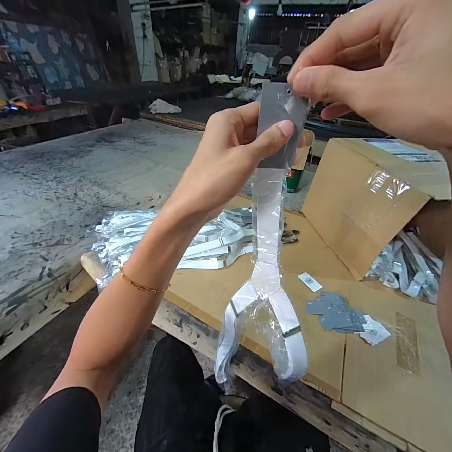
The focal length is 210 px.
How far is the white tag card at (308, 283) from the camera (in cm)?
67.8
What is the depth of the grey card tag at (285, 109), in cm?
18.5
